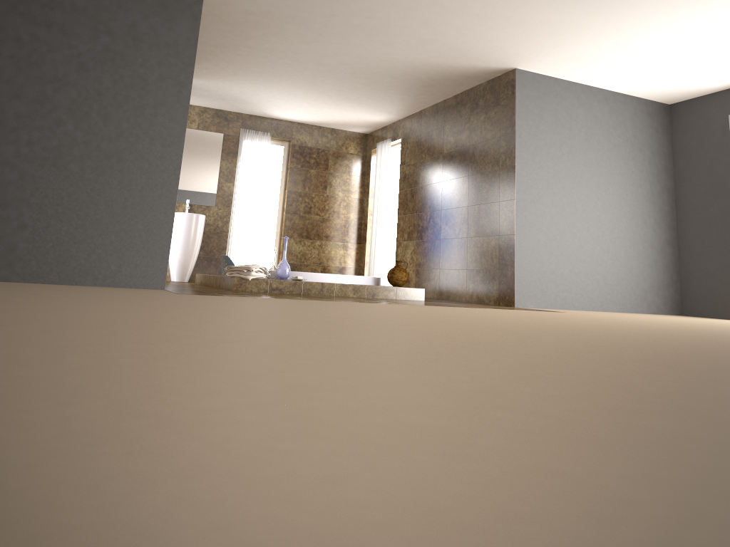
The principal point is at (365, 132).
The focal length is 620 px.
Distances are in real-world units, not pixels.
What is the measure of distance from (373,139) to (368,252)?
1.78 m

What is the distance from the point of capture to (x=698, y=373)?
144 cm

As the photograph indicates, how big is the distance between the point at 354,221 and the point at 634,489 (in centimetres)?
922

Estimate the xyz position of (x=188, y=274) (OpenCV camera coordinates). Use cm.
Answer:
(-235, 190, 820)

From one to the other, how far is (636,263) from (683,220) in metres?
0.87

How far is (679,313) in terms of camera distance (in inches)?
275

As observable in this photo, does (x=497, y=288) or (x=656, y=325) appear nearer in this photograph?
(x=656, y=325)

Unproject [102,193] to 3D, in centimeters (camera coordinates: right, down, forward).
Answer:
(-201, 47, 472)

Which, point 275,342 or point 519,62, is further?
point 519,62

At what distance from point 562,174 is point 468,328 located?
4510 mm

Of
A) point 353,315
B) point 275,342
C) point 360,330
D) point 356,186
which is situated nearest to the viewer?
point 275,342

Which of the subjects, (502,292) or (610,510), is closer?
(610,510)

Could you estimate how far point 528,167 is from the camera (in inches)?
255

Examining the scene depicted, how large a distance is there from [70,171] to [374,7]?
2798 millimetres

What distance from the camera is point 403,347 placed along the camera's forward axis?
161 centimetres

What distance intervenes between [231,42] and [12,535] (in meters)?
6.29

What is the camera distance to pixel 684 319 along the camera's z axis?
5650mm

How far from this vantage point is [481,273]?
21.9 feet

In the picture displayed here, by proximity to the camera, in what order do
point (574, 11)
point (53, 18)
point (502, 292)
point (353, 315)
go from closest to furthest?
point (353, 315) → point (53, 18) → point (574, 11) → point (502, 292)

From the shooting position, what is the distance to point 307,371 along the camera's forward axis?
1.09 meters

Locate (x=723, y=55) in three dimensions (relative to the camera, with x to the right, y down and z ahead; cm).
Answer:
(349, -74, 599)

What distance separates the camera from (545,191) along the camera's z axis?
651 cm

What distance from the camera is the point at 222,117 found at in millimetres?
9117
